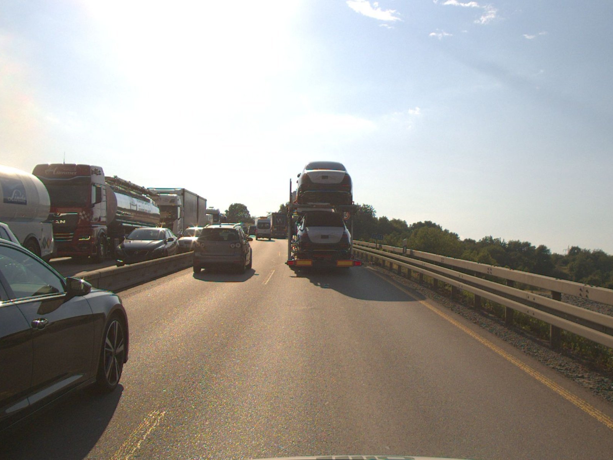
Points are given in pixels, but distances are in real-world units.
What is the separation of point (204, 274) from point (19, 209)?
18.8ft

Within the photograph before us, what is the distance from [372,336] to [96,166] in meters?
19.6

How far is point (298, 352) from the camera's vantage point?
7.86m

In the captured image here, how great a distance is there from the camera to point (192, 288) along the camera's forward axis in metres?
15.5

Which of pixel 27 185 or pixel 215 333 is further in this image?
pixel 27 185

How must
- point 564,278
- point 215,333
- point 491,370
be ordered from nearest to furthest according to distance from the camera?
point 491,370 → point 564,278 → point 215,333

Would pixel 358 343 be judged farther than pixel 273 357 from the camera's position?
Yes

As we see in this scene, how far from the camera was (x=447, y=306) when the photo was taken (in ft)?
41.5

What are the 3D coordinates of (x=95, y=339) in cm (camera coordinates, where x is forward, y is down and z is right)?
(528, 88, -177)

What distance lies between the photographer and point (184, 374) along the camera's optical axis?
6.65 m

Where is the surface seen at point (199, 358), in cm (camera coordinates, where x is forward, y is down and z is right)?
(730, 143, -126)

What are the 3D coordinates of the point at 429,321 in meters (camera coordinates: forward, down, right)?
(10.38, 1.47, 2.08)

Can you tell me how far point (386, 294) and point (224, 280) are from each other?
215 inches

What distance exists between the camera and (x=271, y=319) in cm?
1052

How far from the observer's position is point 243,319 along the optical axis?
10.4 metres

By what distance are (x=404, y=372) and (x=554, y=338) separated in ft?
9.09

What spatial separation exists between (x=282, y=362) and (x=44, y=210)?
615 inches

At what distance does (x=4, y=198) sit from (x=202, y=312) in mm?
9214

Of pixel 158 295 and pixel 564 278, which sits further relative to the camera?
pixel 158 295

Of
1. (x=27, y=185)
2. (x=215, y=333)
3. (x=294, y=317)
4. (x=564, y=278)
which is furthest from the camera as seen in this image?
(x=27, y=185)

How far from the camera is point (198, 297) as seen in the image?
45.2 ft

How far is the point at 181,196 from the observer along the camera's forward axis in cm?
4391

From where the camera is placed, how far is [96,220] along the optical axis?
81.9 ft
